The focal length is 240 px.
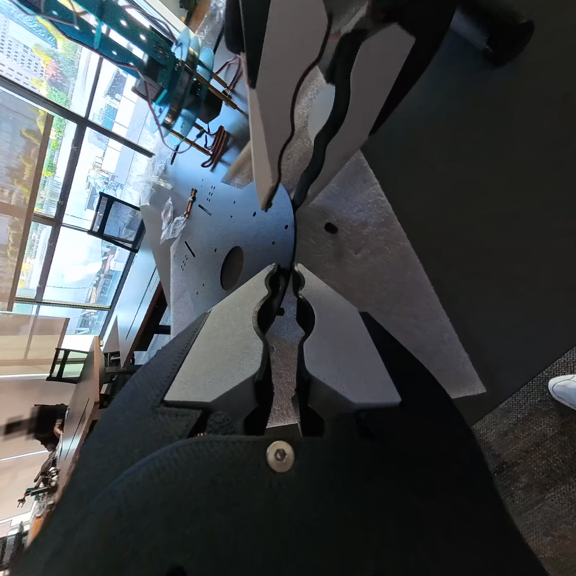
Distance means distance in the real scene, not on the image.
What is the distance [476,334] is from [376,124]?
117 millimetres

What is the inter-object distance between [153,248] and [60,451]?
3.63m

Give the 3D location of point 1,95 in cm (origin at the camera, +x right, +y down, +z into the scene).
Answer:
(-260.9, -175.8, 220.4)

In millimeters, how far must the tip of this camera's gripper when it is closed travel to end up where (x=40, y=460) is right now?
7292

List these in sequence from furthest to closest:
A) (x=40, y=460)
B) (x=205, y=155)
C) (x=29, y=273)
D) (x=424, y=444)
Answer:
1. (x=40, y=460)
2. (x=29, y=273)
3. (x=205, y=155)
4. (x=424, y=444)

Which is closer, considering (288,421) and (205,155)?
(288,421)

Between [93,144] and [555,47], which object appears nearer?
[555,47]

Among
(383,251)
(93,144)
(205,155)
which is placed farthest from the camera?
(93,144)

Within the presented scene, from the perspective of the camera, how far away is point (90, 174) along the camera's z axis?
9.318ft

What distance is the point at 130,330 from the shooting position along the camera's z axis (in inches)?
72.46

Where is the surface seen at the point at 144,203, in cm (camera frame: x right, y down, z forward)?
(-32.2, -19.1, 54.4)

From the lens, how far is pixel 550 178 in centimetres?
10.1

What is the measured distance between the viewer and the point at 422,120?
14.2 cm

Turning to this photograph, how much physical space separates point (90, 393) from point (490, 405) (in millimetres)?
2747

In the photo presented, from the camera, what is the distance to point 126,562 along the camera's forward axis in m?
0.04

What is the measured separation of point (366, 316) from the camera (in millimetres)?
93

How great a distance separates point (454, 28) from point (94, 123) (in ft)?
11.95

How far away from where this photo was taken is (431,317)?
0.12m

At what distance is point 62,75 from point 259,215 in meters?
3.60

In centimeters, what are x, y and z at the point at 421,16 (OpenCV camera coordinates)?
(5.8, -11.8, 10.5)

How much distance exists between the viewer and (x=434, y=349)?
4.59 inches

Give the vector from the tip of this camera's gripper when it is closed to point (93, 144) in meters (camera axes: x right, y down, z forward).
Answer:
(-2.182, -1.594, 2.554)

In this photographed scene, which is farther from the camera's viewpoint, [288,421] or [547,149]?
[288,421]

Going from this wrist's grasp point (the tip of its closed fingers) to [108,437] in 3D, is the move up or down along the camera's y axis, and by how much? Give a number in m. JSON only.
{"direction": "down", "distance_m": 0.050}

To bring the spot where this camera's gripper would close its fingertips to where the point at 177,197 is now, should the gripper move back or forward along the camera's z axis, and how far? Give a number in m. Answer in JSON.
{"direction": "forward", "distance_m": 0.275}

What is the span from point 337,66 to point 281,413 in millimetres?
211

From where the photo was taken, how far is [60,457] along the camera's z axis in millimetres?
2578
